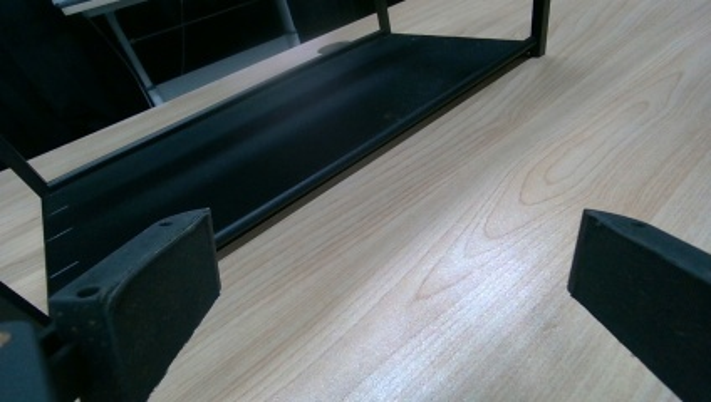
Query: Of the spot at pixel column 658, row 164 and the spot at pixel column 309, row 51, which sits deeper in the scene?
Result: The spot at pixel column 309, row 51.
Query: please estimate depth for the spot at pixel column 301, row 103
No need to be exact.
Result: About 33 cm.
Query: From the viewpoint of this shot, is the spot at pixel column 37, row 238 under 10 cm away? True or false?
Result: False.
